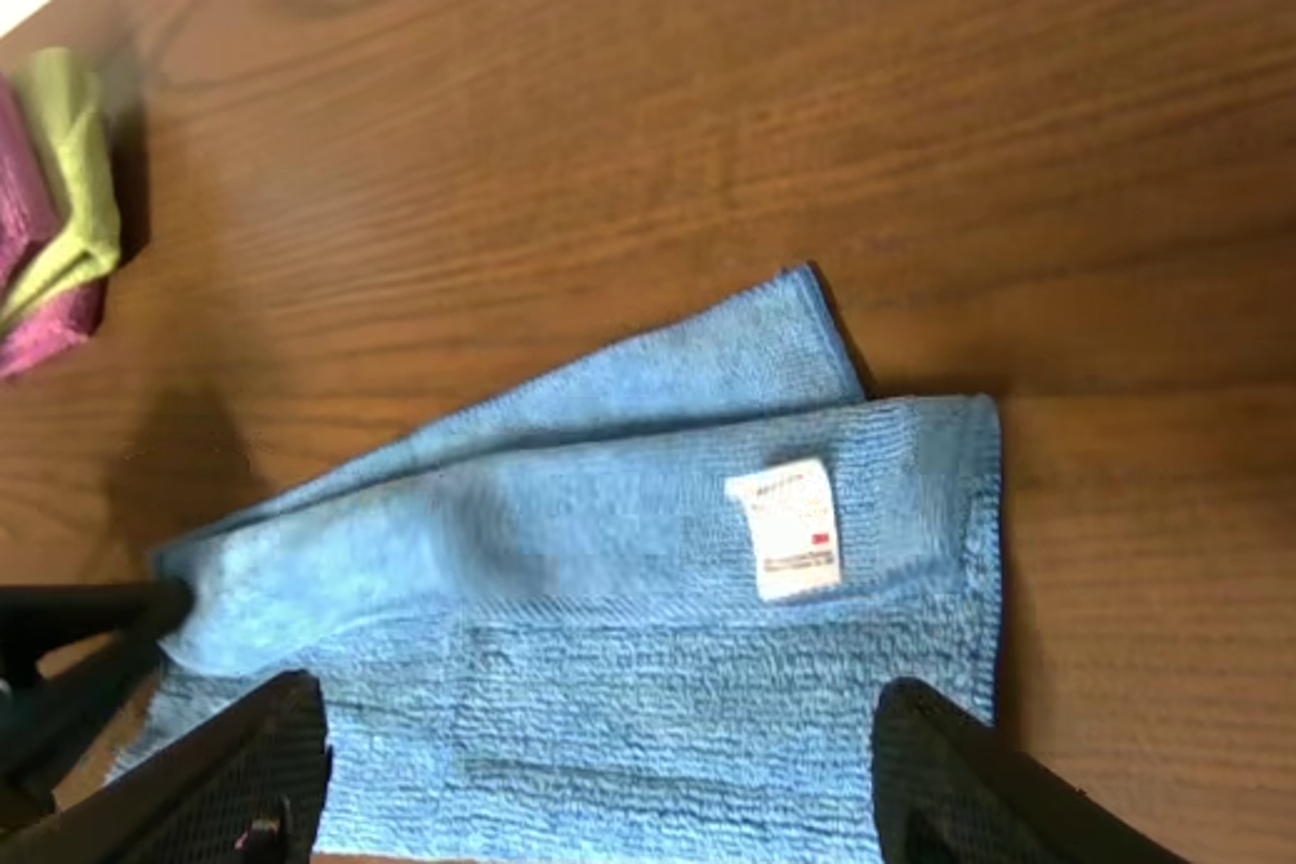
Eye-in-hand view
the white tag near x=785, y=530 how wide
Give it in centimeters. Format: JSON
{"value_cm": 2.1}
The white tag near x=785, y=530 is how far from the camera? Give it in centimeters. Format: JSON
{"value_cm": 19.9}
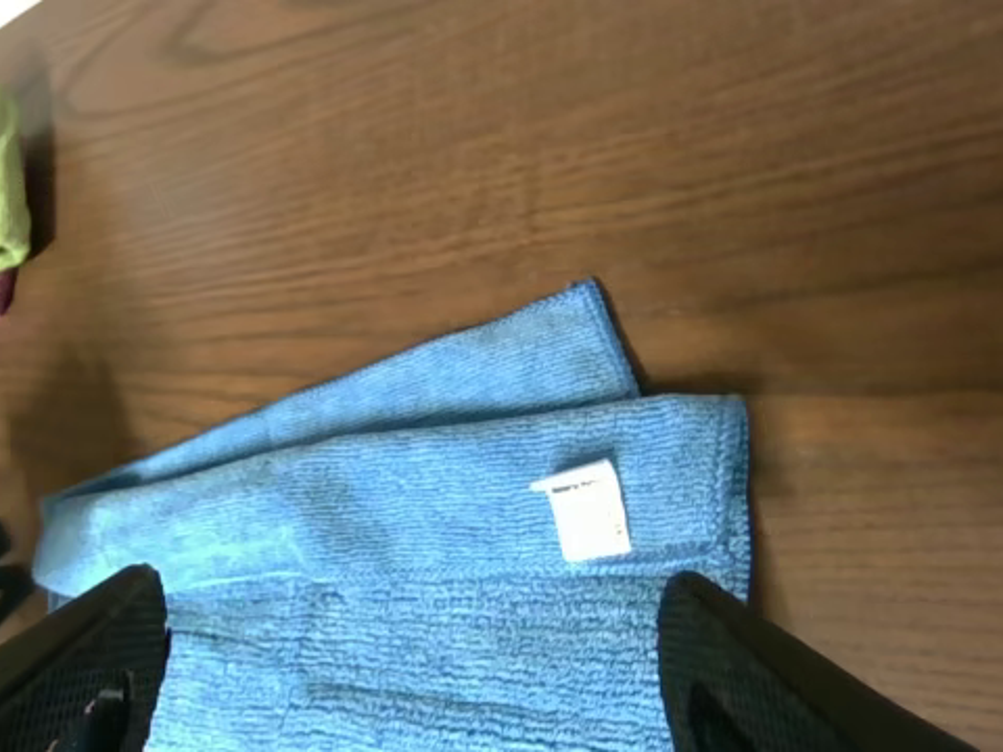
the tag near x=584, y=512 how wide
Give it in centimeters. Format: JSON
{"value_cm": 2.1}
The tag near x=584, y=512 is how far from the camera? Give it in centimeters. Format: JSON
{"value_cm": 19.8}
